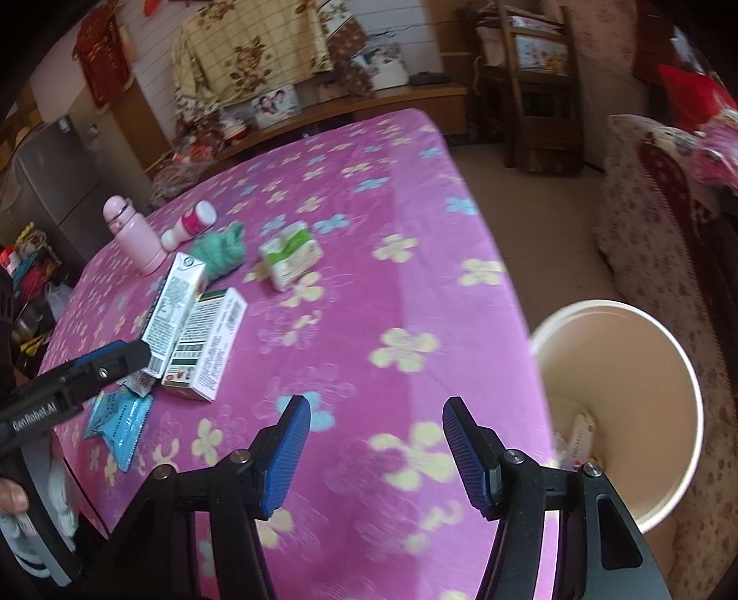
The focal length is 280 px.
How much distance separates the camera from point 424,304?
21.2cm

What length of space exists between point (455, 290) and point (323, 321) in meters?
0.107

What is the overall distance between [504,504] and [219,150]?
172.4 centimetres

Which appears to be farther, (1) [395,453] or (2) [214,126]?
(2) [214,126]

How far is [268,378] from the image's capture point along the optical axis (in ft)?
0.681

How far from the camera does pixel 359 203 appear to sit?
0.321 meters

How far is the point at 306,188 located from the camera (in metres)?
0.393

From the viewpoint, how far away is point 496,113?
112.7 centimetres

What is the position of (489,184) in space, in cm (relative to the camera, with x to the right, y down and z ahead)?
(50.7, -61.8, 106.5)

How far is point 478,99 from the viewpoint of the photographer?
44.55 inches

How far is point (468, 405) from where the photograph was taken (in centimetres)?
16.1

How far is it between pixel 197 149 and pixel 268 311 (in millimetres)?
1565

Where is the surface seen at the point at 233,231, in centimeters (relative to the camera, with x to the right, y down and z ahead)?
(-15.5, -10.3, 27.4)

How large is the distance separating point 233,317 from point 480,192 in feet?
3.718

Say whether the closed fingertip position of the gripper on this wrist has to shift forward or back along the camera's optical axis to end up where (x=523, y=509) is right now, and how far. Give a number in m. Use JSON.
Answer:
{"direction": "back", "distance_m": 0.078}

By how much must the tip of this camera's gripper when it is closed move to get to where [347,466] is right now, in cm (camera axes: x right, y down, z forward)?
(-1.7, 4.9, 2.7)

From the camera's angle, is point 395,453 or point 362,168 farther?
point 362,168

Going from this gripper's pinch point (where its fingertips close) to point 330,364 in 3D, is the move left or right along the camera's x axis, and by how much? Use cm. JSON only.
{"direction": "left", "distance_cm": 3.2}

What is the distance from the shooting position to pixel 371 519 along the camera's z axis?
0.442ft

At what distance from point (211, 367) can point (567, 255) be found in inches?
38.48

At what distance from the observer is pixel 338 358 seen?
0.666ft

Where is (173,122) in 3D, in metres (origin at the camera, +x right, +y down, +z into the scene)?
(-1.296, -1.310, 1.117)

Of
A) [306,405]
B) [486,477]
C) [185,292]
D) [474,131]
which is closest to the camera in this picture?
[486,477]

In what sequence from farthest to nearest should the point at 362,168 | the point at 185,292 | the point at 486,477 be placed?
the point at 362,168 → the point at 185,292 → the point at 486,477

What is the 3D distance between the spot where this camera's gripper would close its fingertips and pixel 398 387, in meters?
0.053

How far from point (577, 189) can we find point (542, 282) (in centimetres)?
68.9

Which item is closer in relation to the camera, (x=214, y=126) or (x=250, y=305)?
(x=250, y=305)
